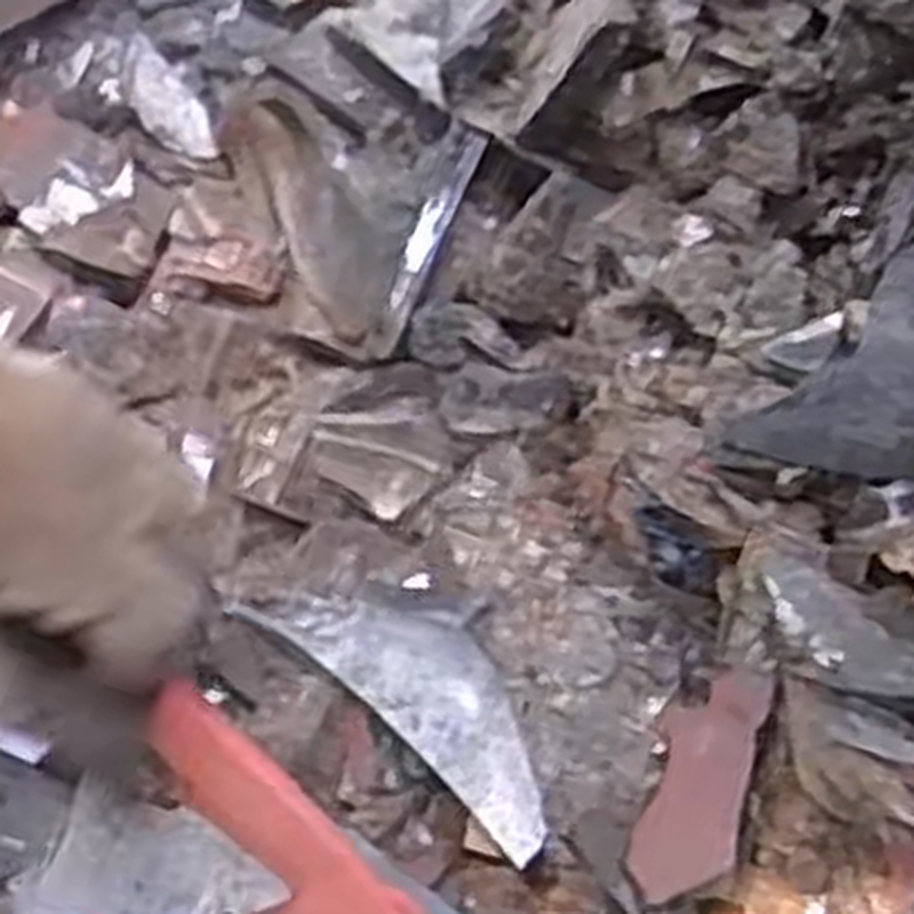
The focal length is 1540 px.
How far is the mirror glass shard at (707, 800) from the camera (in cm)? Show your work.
Edges: (724, 669), (670, 900)
Real span ≈ 7.6 cm
Span in pixels = √((724 - 670)² + (900 - 669)²) = 237 px
Distance from the camera = focal length · real span / span in pixels = 1540 · 7.6 / 237 = 49.4 cm
